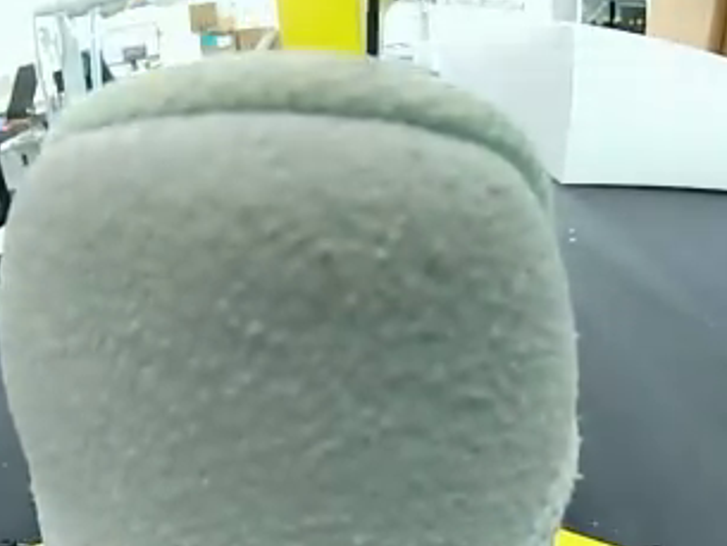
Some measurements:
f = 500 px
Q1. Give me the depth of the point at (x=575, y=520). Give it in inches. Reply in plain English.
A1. The distance between the lens and the point at (x=575, y=520) is 4.9 inches.

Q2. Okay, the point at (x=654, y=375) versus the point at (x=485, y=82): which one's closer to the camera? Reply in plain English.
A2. Between the point at (x=654, y=375) and the point at (x=485, y=82), the one that comes first in depth is the point at (x=654, y=375).

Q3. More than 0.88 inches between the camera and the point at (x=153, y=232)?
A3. Yes.

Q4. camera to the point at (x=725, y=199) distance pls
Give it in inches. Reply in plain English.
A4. The z-distance from the camera to the point at (x=725, y=199) is 16.5 inches.

